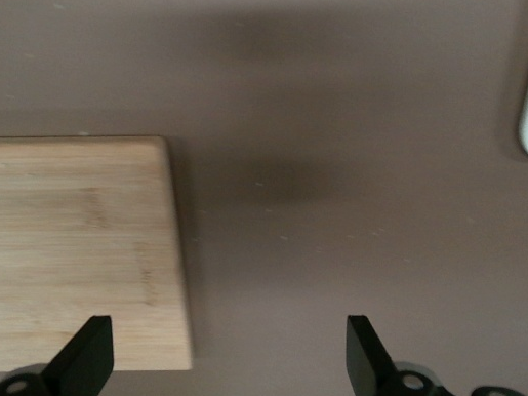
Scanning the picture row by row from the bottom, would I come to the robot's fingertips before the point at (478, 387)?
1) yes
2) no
2) no
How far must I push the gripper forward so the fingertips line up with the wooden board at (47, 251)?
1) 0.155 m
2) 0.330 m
1) 0.155 m
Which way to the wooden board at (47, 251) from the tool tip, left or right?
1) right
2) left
2) left
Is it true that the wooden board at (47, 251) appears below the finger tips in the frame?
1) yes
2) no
2) no
